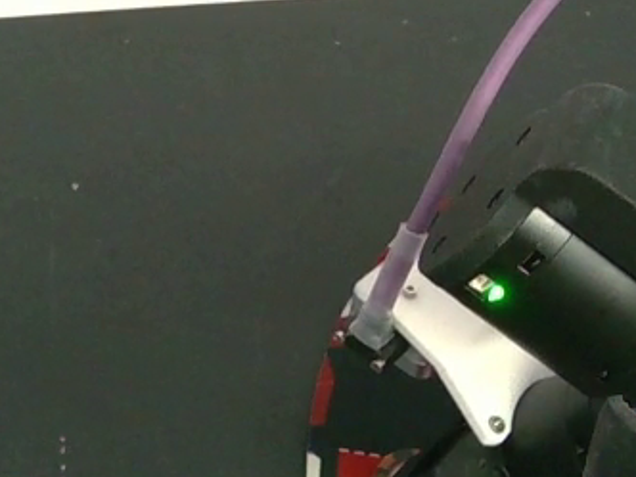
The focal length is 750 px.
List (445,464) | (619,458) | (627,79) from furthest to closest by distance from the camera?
1. (627,79)
2. (445,464)
3. (619,458)

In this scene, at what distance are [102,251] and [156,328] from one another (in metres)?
0.06

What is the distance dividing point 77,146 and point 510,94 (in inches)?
12.57

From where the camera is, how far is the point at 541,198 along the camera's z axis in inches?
7.19

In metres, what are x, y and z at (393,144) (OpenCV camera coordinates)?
(0.051, -0.065, 0.521)

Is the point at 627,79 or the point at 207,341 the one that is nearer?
the point at 207,341

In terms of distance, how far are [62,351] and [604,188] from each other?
11.97 inches

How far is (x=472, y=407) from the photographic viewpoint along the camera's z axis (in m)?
0.26

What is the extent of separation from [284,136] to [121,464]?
244 millimetres

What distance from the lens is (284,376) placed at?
0.40 metres

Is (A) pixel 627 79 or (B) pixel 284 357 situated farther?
(A) pixel 627 79

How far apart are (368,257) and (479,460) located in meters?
0.20

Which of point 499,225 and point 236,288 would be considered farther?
point 236,288

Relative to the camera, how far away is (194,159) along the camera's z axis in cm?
48.7

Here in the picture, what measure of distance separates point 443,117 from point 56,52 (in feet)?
0.94

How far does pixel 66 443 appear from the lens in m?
0.36

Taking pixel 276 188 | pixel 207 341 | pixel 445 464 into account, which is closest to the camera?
pixel 445 464

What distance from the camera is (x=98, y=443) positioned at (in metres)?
0.36

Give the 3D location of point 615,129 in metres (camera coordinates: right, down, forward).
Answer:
(0.070, -0.026, 0.182)

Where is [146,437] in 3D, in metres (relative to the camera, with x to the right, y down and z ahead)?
(-0.085, 0.098, 0.371)

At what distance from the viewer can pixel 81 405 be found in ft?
1.23

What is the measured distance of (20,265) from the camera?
41.9 cm

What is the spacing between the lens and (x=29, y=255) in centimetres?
42.4
